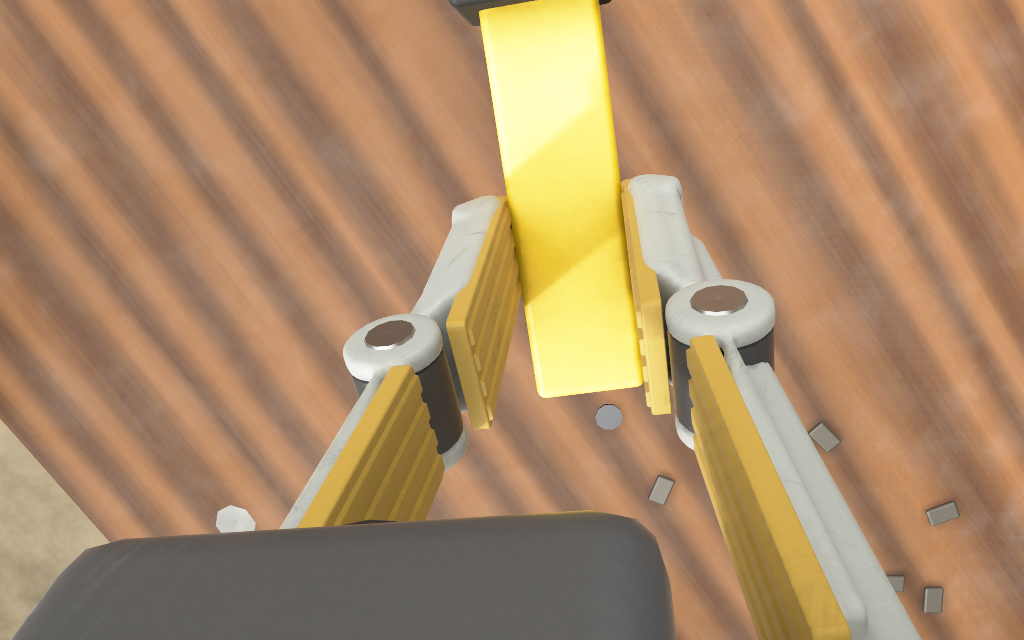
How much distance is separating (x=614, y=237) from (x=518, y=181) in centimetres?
2.5

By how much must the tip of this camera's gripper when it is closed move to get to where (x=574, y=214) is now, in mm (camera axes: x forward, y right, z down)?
(6, 2, -13)

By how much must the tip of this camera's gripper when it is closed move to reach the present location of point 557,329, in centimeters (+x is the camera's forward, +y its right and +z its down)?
(1.3, -0.2, 1.4)

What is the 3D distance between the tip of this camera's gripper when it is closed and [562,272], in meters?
0.009

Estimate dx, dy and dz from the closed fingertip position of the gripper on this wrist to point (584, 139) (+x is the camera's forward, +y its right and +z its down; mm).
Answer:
(2, 4, -29)

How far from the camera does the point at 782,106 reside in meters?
0.515

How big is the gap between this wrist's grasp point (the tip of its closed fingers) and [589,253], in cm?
1.0

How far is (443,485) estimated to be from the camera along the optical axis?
596mm

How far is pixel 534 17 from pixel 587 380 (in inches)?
3.26

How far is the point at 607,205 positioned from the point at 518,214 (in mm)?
20

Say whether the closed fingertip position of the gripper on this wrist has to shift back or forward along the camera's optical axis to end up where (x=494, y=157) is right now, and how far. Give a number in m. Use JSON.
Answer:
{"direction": "forward", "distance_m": 0.362}

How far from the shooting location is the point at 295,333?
57.4 cm

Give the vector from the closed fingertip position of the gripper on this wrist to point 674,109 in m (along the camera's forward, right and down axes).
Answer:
(0.347, 0.096, -0.129)

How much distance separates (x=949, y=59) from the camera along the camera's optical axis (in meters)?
0.501

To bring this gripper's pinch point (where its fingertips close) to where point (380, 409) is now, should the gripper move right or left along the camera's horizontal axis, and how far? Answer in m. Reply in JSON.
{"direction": "left", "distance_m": 0.032}

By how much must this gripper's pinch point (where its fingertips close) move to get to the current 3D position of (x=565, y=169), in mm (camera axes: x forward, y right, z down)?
(3, 0, -22)

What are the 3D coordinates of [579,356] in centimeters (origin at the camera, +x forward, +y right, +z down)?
(18.6, 1.6, 0.9)

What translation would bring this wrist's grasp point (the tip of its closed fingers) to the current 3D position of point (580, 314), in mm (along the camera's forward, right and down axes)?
(11, 4, 10)

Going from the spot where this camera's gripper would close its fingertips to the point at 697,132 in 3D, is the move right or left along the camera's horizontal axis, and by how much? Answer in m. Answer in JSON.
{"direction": "right", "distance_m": 0.112}

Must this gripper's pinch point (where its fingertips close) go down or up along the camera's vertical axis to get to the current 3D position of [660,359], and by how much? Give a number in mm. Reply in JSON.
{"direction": "down", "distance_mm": 18}
